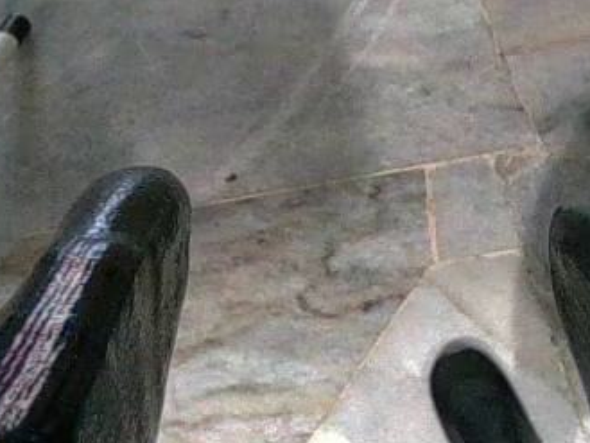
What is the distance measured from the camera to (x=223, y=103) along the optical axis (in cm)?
74.2

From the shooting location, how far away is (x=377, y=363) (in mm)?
674

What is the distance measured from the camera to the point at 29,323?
64mm

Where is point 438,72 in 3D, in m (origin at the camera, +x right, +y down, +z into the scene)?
(0.137, -0.142, 0.694)

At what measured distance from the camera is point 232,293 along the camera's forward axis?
28.26 inches

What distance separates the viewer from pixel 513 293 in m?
0.650

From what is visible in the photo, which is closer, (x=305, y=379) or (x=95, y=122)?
(x=305, y=379)

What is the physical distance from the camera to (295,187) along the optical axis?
2.334 ft

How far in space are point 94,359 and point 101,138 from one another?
0.734 meters

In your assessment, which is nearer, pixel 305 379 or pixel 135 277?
pixel 135 277

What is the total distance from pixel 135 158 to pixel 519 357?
41.8 cm

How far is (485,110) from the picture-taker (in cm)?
67.8

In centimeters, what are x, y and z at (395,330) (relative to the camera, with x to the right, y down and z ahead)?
(9.1, 9.9, 67.2)

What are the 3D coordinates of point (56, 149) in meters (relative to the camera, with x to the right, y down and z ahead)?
(-0.250, -0.075, 0.778)

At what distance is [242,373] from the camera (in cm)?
71.0

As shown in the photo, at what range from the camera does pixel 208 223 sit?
729 mm

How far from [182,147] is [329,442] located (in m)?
0.316

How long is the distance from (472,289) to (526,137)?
0.488 ft

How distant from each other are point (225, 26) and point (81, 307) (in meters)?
0.720

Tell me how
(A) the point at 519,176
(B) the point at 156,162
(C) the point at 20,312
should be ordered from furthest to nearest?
(B) the point at 156,162, (A) the point at 519,176, (C) the point at 20,312

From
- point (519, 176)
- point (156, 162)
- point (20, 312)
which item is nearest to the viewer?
point (20, 312)

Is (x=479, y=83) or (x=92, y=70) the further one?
(x=92, y=70)

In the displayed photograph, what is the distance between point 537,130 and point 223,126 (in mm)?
304
